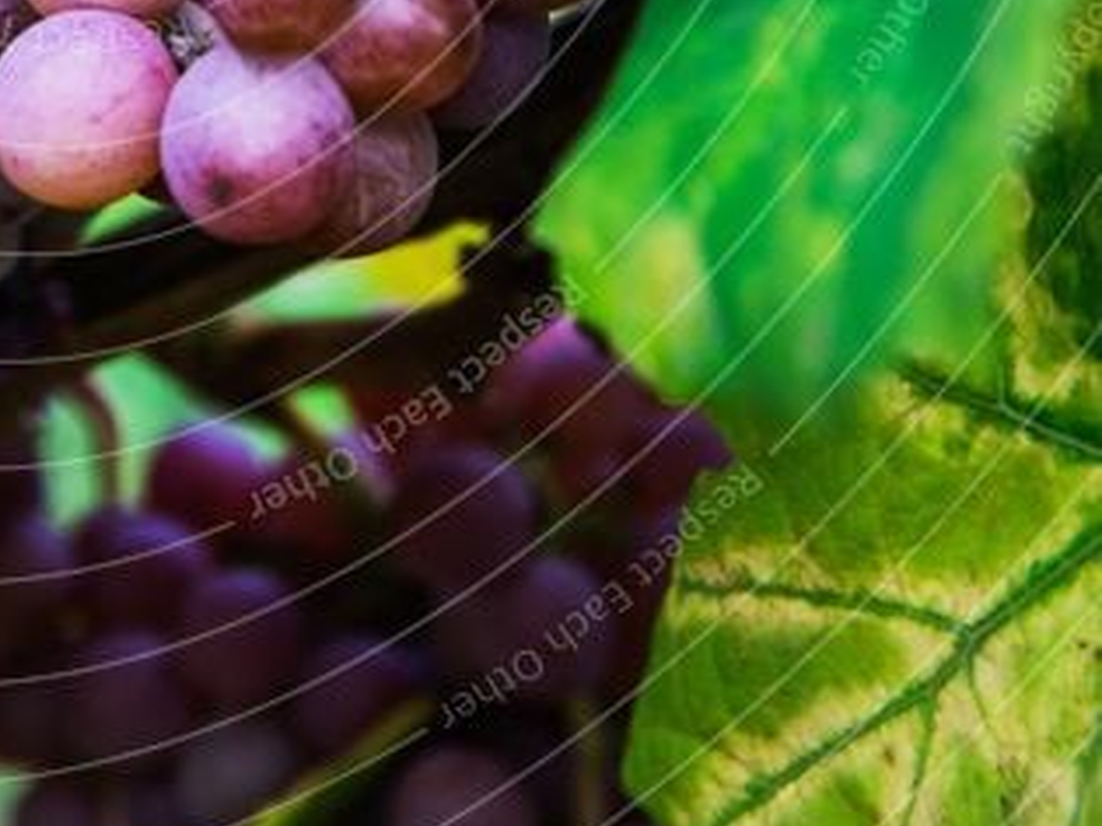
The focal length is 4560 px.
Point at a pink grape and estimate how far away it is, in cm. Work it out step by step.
Pixel: (257, 145)
Edges: (215, 47), (299, 239)
Size in the image = √((299 - 215)² + (239 - 47)²) = 210 px
Real size ≈ 1.6 cm
Distance from the camera = focal length · real size / size in the image = 4560 · 1.6 / 210 = 34.7 cm
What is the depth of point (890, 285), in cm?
34.3
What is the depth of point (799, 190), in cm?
34.5
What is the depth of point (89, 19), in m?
0.359
